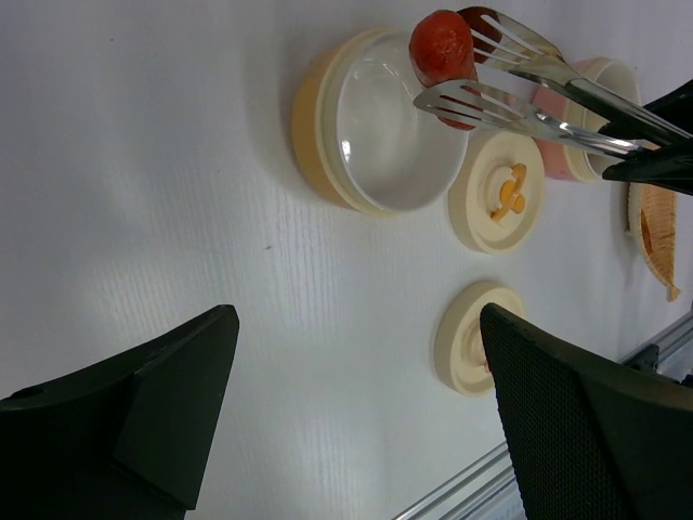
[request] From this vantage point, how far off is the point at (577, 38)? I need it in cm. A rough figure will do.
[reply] 43 cm.
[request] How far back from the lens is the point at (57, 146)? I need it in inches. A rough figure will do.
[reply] 8 in.
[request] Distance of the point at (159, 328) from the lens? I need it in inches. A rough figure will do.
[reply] 10 in.
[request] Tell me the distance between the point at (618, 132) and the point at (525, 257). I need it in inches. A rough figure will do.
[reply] 9 in.
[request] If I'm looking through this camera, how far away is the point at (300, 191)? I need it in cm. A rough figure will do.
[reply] 29 cm.
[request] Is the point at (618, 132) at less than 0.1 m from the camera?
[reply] No.
